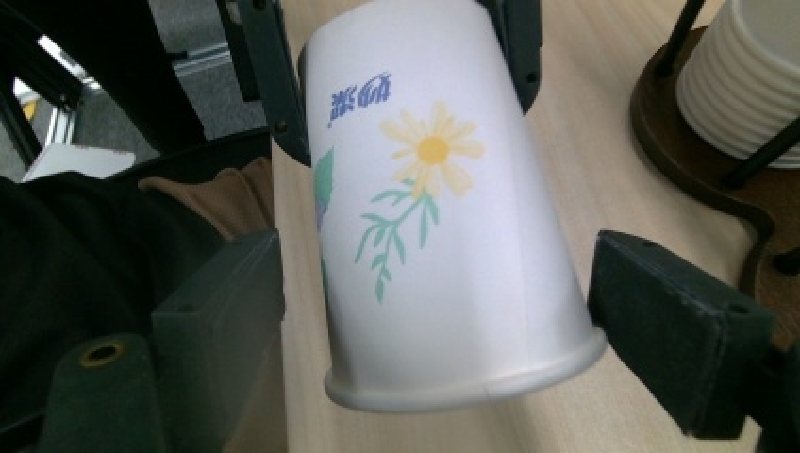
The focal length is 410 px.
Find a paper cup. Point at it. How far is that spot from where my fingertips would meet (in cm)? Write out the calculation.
Where the fingertips would meet: pixel (431, 249), depth ≈ 11.2 cm
Paper cup: pixel (459, 323), depth ≈ 7.1 cm
Forward = object depth − fingertip depth = 7.1 − 11.2 = -4.1 cm
Right of the fingertips ≈ 0.2 cm
Down from the fingertips ≈ 1.0 cm
Straight-line distance = √(forward² + right² + down²) = √((-4.1)² + 0.2² + 1.0²) = 4.2 cm
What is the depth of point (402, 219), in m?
0.076
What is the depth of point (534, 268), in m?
0.075
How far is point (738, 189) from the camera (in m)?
0.168
